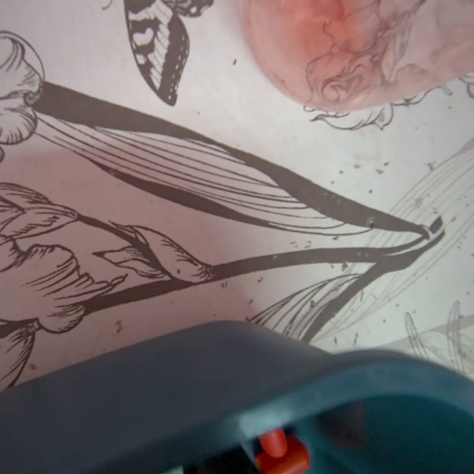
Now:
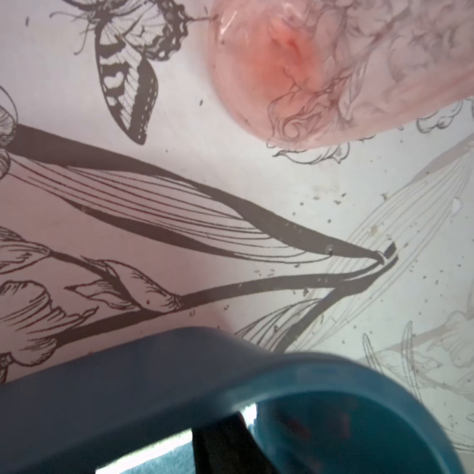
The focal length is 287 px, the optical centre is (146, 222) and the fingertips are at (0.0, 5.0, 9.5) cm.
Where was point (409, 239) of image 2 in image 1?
[457, 213]
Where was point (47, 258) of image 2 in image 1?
[75, 222]
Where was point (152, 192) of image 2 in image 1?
[183, 156]
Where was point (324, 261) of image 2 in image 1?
[365, 234]
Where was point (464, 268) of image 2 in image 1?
out of view
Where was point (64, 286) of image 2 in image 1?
[91, 251]
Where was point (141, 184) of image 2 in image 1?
[172, 148]
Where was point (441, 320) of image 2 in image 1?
out of view
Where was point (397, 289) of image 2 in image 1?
[443, 267]
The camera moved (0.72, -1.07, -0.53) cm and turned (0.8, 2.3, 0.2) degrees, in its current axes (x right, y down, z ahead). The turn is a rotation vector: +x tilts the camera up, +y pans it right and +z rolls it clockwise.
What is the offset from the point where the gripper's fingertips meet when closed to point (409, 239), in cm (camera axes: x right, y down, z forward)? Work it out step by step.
Same point in image 1: (457, 213)
Lens distortion: small
With the camera's turn undone = (457, 213) rotated by (-0.8, -2.3, -0.2) degrees = (433, 216)
Parallax in x = 433 - 409 = 24 px
Pixels from centre = 433 - 146 = 287 px
Depth = (focal length · move right - pixels from centre · move ahead) / parallax = (287 · 0.72 - 287 · (-0.53)) / 24 = (206.64 - (-152.11)) / 24 = 358.75 / 24 = 14.9 cm
Right of the camera = (x - centre x) · depth / focal length = (409 - 146) · 14.9 / 287 = 13.7 cm
Down from the camera = (y - centre y) · depth / focal length = (239 - 222) · 14.9 / 287 = 0.9 cm
Offset = (right, down, depth) - fingertips = (13.7, 0.9, 14.9) - (0.0, 5.0, 9.5) = (13.7, -4.1, 5.4) cm
Between the fingers? no
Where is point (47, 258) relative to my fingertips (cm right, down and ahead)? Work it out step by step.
Same point in image 1: (75, 222)
Lens distortion: small
With the camera's turn undone = (75, 222) rotated by (-0.8, -2.3, -0.2) degrees = (63, 226)
Parallax in y = 226 - 258 = -32 px
Pixels from centre = 226 - 222 = 4 px
Depth = (focal length · move down - pixels from centre · move ahead) / parallax = (287 · (-1.07) - 4 · (-0.53)) / (-32) = (-307.09 - (-2.12)) / (-32) = -304.97 / (-32) = 9.5 cm
Right of the camera = (x - centre x) · depth / focal length = (47 - 146) · 9.5 / 287 = -3.3 cm
Down from the camera = (y - centre y) · depth / focal length = (258 - 222) · 9.5 / 287 = 1.2 cm
Offset = (right, down, depth) - fingertips = (-3.3, 1.2, 9.5) - (0.0, 5.0, 9.5) = (-3.3, -3.8, 0.0) cm
Between the fingers? no
